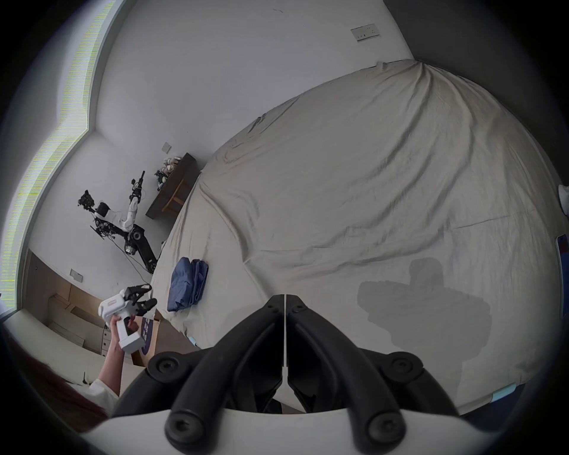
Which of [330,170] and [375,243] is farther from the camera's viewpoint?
[330,170]

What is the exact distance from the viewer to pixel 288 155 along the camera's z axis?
572 millimetres

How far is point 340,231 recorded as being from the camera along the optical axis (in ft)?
0.995

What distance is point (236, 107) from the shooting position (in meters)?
1.142

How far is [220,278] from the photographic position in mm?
451

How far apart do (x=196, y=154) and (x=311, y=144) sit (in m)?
1.663

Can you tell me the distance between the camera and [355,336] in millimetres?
198

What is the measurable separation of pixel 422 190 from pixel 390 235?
0.359 ft

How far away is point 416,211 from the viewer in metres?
0.226

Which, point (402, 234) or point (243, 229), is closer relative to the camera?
point (402, 234)

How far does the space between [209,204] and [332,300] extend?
2.485 ft

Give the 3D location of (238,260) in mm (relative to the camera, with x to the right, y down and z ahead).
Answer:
(-123, 89, 437)

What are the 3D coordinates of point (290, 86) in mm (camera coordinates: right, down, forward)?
(42, -1037, 947)

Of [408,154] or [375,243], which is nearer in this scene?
[375,243]

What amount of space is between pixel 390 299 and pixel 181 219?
124.0 cm

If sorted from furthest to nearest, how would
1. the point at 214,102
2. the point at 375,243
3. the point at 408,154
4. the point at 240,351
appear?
the point at 214,102, the point at 408,154, the point at 375,243, the point at 240,351

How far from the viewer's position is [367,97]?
1.594ft

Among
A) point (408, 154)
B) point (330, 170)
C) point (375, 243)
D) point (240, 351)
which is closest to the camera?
point (240, 351)

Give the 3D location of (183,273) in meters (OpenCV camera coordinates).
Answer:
(-0.334, 0.151, 0.481)

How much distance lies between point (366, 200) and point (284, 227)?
192mm

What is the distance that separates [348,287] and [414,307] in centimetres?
10.8

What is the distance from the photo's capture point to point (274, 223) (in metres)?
0.427

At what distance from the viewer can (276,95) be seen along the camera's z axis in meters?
1.033
